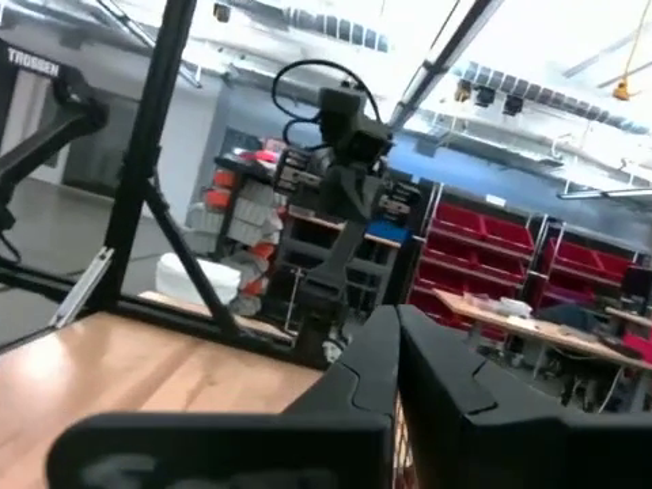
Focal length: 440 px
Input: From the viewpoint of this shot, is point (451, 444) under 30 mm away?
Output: no
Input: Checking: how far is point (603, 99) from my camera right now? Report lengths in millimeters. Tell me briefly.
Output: Point (603, 99) has a depth from the camera of 4057 mm.
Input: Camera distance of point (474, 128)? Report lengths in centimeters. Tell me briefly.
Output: Looking through the camera, point (474, 128) is about 481.4 cm away.
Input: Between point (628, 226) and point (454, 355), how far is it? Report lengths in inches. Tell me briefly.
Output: The real-world distance between point (454, 355) and point (628, 226) is approximately 233.4 in.
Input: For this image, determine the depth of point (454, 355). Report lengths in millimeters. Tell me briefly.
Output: The z-distance from the camera to point (454, 355) is 74 mm.
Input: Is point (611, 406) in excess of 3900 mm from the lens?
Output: no
